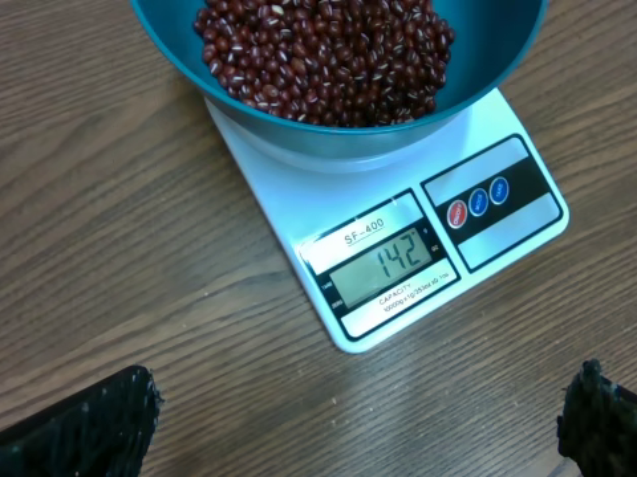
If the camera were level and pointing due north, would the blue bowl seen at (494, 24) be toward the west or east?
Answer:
east
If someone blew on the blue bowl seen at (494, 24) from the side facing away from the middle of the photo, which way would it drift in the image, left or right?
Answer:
left
